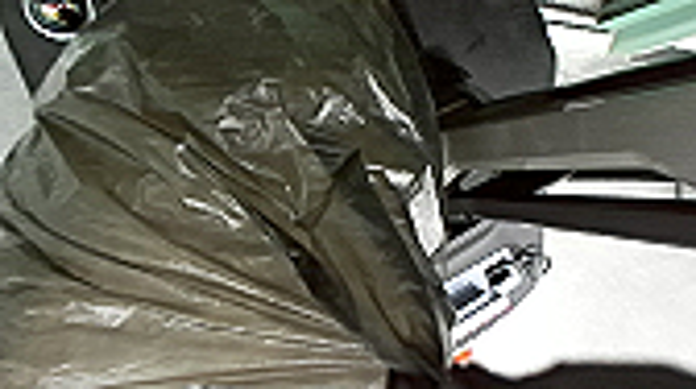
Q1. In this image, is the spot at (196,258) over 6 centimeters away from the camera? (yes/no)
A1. yes

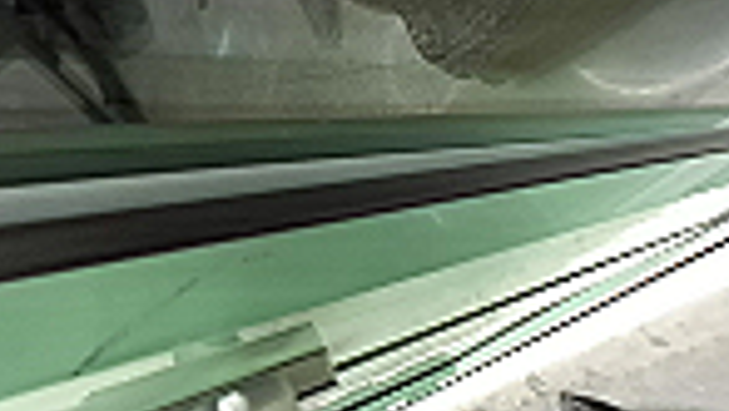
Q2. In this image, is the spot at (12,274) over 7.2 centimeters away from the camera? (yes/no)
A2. yes

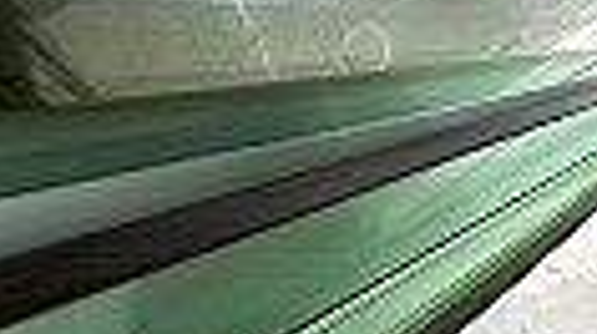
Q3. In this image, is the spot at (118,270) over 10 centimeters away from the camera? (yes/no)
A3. yes

